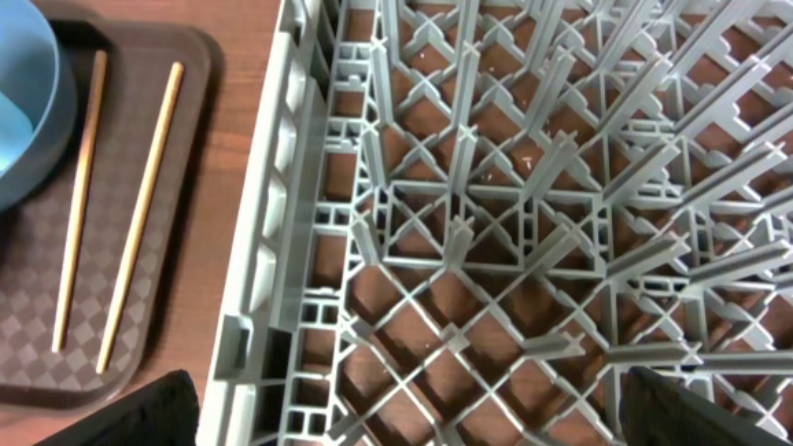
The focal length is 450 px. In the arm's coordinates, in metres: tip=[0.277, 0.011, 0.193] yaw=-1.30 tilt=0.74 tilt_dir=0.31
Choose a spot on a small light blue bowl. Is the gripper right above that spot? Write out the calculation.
Small light blue bowl: at (14, 55)
Spot straight below the gripper: (411, 395)
Error right in the picture ≈ -0.317 m
Error up in the picture ≈ 0.255 m
Picture right, in the arm's axes = (cos(yaw), sin(yaw)) = (cos(-1.30), sin(-1.30)) = (0.267, -0.964)
Picture up, in the arm's axes = (-sin(yaw), cos(yaw)) = (0.964, 0.267)
Move = error right × picture right + error up × picture up = -0.317 × (0.267, -0.964) + 0.255 × (0.964, 0.267) = (0.161, 0.374) m
New position = tip + move = (0.277, 0.011) + (0.161, 0.374) = (0.438, 0.385) m
Distance to move = √(0.161² + 0.374²) = 0.407 m
Lined up (within 0.02 m)? 0.407 ≥ 0.02, so no
